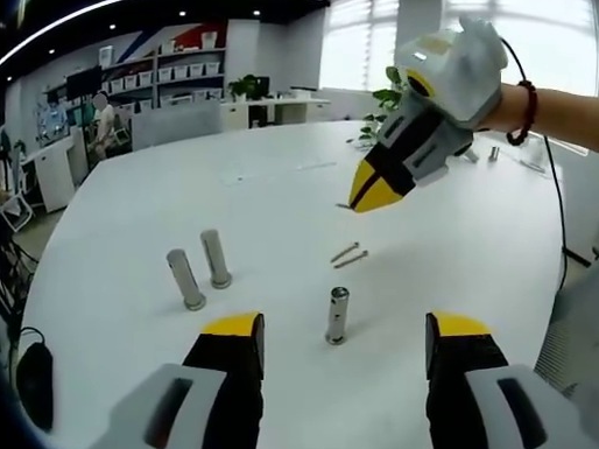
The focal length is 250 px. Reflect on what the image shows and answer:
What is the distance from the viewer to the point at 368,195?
0.218 m

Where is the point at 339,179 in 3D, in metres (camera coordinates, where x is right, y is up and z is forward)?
(0.088, 0.100, 0.533)

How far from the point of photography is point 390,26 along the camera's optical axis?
2265mm

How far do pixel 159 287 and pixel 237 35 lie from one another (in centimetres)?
559.0

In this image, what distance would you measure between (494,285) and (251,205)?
39.6 cm

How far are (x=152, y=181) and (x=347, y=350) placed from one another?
58.5 centimetres

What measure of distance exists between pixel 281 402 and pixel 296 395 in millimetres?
14

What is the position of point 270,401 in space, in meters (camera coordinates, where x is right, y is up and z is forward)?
(-0.028, -0.137, 0.155)

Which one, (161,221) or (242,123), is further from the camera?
(242,123)

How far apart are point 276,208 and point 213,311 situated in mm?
225

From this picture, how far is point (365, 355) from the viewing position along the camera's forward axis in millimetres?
189

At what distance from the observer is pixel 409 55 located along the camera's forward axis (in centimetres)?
12.3

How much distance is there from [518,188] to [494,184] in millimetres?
102

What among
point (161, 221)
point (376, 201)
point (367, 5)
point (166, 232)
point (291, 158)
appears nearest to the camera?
point (376, 201)

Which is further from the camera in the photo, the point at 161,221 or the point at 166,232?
the point at 161,221

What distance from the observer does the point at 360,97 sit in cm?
311.3

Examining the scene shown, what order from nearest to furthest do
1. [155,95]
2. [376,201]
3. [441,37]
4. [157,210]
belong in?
[441,37]
[376,201]
[157,210]
[155,95]

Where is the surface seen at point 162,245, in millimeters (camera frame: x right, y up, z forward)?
(-205, -33, 325)

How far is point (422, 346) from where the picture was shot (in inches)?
7.35

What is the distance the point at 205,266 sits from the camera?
0.955 feet

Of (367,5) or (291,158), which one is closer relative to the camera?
(291,158)

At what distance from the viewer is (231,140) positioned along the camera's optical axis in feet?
2.881

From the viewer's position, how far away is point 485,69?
0.097 meters
